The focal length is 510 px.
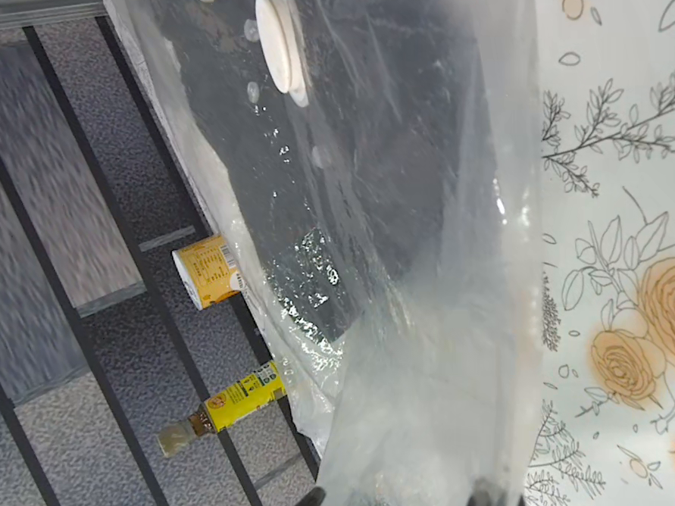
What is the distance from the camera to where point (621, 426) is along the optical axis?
0.177m

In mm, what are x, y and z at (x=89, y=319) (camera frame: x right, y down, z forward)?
(-309, 79, 803)

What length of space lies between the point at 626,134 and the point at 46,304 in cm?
79.8

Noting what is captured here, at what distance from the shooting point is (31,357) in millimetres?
783

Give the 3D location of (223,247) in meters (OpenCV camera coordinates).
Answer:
(-0.128, -0.008, 0.691)

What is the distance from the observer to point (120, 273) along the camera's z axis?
2.689 feet

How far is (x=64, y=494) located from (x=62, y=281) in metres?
0.250

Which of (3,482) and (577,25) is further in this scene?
(3,482)

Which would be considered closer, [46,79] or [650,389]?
[650,389]

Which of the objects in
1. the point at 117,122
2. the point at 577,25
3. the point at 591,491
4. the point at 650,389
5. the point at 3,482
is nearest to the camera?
the point at 577,25

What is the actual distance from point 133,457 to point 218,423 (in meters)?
0.200

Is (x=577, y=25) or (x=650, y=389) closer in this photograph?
(x=577, y=25)

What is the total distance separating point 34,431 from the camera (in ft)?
2.548

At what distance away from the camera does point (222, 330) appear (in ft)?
2.775

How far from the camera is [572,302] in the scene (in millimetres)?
176

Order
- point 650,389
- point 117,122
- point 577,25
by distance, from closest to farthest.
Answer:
point 577,25
point 650,389
point 117,122

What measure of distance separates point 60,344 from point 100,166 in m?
0.227

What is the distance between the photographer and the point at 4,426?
2.524 feet

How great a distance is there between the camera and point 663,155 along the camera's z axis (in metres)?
0.120

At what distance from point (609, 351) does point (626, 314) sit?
19mm

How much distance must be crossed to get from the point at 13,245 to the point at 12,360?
0.441ft

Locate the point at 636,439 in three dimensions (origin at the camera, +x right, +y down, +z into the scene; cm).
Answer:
(11.1, 6.6, 17.2)

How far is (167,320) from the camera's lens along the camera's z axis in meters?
0.827
